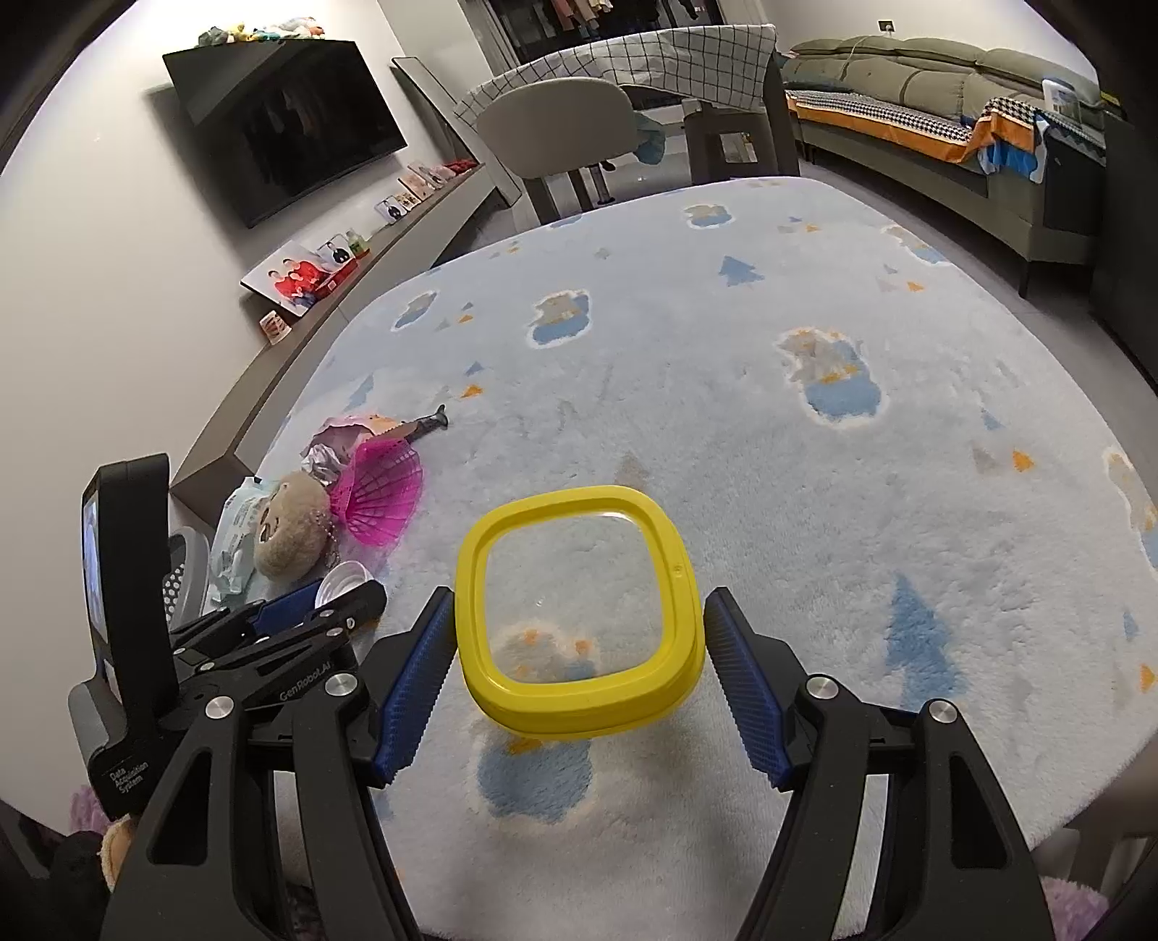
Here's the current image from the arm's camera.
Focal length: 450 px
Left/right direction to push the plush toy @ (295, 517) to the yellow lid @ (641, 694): right.
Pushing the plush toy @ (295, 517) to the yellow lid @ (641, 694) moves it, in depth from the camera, closer
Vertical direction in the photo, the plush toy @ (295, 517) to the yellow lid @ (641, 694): down.
